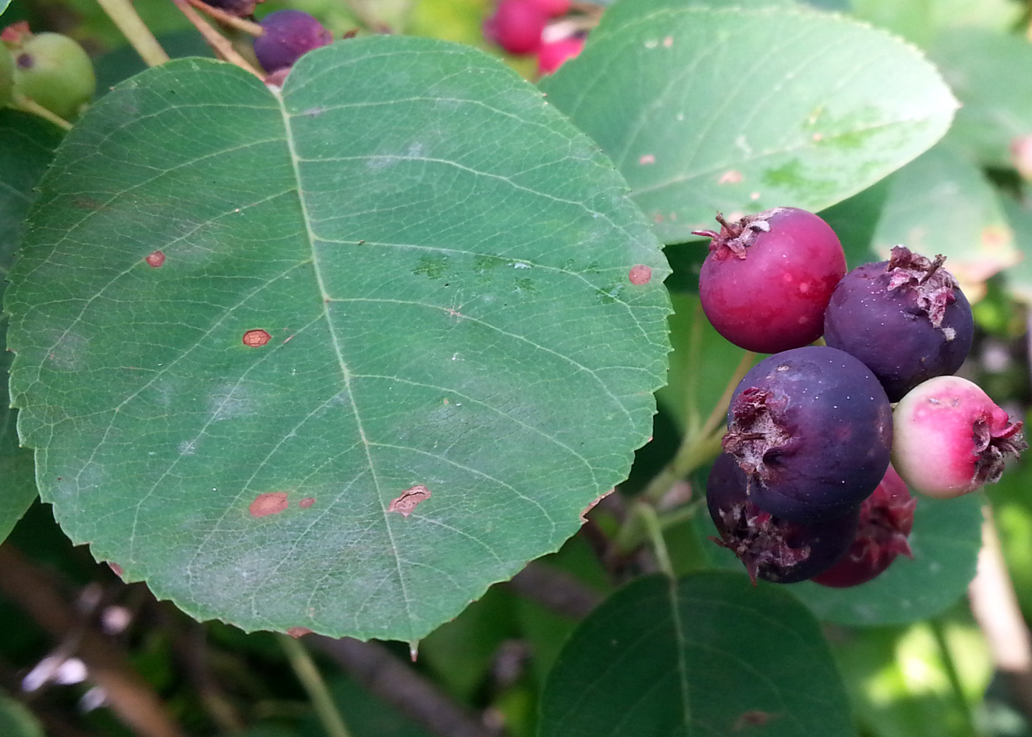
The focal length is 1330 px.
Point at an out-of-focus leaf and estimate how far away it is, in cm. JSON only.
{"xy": [696, 664], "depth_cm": 11.6}
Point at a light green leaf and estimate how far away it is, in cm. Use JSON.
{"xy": [335, 335], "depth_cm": 8.9}
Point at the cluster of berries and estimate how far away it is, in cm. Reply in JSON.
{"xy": [840, 399], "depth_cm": 8.3}
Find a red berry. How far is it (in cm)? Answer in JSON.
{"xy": [770, 278], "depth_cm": 9.1}
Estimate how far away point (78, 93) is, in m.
0.107
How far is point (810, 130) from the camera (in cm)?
11.4
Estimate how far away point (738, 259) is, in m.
0.093
